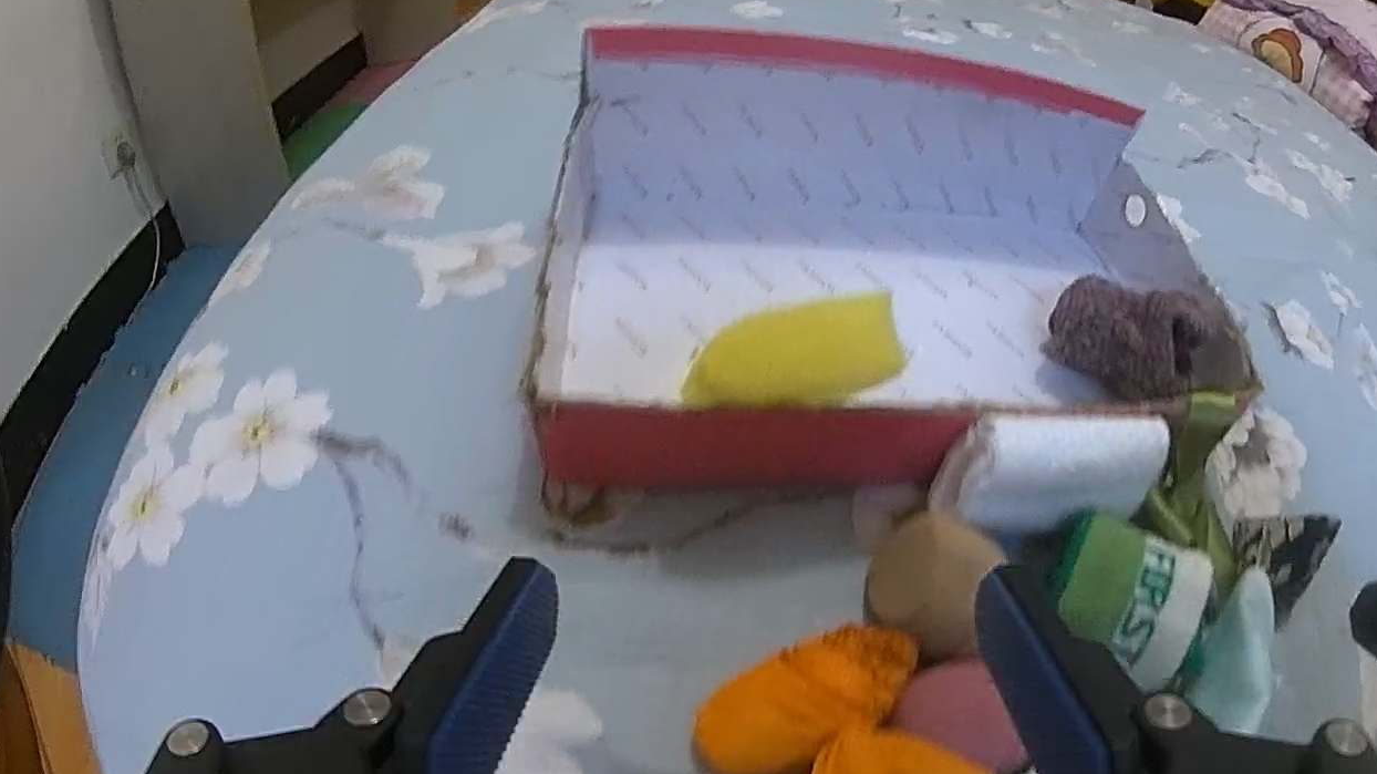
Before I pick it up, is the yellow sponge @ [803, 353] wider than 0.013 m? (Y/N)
Y
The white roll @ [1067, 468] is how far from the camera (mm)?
roughly 192 mm
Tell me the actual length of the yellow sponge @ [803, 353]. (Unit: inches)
roughly 2.4 in
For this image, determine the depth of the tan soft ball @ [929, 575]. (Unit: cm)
roughly 18.1 cm
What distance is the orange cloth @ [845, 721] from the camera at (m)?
roughly 0.154 m
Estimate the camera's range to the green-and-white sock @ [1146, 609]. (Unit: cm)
roughly 17.6 cm
